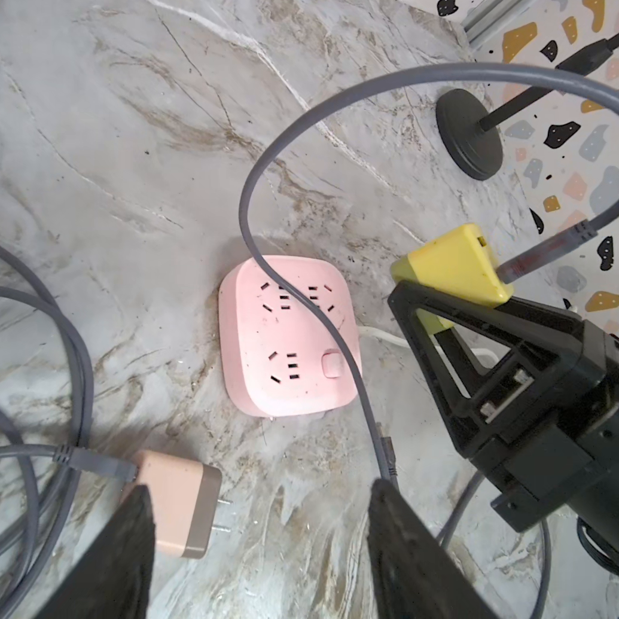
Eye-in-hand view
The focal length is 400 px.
1. If the picture were mirrored top-to-bottom, would the yellow charger @ column 453, row 264 then sit nearer the bottom edge than the beige charger @ column 177, row 500?
yes
2. In the camera image, which way should you move to go from the beige charger @ column 177, row 500 toward the pink power strip @ column 285, row 337, right or left?
right
3. If the photo were cut vertically halfway between the yellow charger @ column 453, row 264 and the pink power strip @ column 285, row 337, would the yellow charger @ column 453, row 264 be on the right or left piece?
right
4. In the camera image, if the gripper moves a little to the right, is it moving toward or away from the yellow charger @ column 453, row 264?
toward
